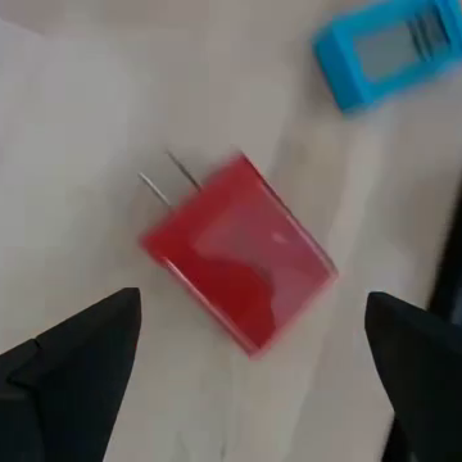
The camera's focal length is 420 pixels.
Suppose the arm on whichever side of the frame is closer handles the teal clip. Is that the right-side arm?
yes
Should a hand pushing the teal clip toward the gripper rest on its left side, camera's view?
no
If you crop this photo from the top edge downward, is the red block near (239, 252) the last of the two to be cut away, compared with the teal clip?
yes
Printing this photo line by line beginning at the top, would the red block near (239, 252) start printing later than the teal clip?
yes
